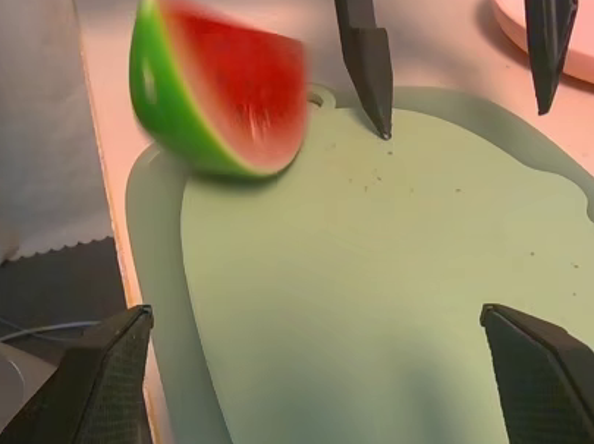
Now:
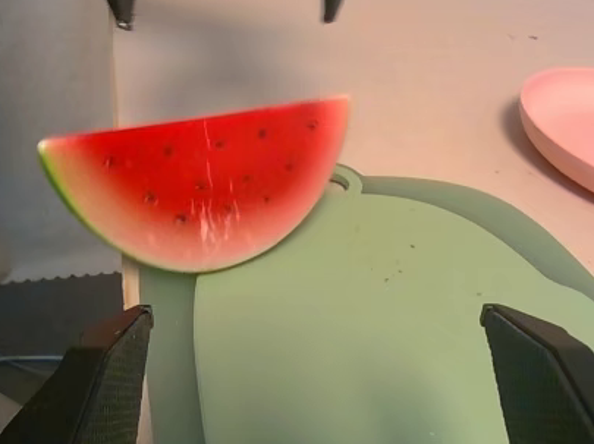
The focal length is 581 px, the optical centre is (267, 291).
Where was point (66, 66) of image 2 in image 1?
[38, 31]
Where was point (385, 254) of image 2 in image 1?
[364, 163]
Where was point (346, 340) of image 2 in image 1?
[333, 247]
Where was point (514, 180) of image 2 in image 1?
[489, 75]
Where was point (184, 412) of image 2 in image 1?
[185, 330]
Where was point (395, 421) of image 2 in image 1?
[384, 314]
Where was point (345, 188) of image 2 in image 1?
[319, 105]
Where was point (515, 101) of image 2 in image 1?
out of view
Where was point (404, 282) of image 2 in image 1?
[384, 186]
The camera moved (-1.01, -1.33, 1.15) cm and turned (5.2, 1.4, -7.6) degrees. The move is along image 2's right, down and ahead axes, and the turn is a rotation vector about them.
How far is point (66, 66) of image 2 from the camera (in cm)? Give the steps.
In image 1: (38, 31)
Lens distortion: small
Corrected for the turn = (38, 31) rotated by (-5.2, -1.4, 7.6) degrees = (63, 62)
Disparity in y = 62 − 66 = -4 px, too small to triangulate
Depth ≈ 102.7 cm
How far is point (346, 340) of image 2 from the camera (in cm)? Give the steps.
In image 1: (333, 247)
Lens distortion: small
Corrected for the turn = (333, 247) rotated by (-5.2, -1.4, 7.6) degrees = (320, 308)
Disparity in y = 308 − 340 = -32 px
Pixels from centre = 308 − 291 = 17 px
Depth = (focal length × move down − pixels from centre × move ahead) / disparity = (581 × (-1.33) − 17 × 1.15) / (-32) = (-772.73 − 19.55) / (-32) = -792.28 / (-32) = 24.8 cm
